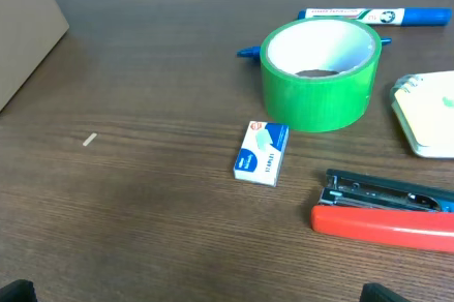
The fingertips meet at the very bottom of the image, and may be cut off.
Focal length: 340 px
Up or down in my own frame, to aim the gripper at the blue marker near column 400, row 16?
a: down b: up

b: up

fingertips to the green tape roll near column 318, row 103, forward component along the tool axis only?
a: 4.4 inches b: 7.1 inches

b: 7.1 inches

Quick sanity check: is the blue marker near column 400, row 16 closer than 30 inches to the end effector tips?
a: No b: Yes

b: Yes

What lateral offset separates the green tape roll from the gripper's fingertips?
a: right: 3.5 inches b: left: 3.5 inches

a: right: 3.5 inches

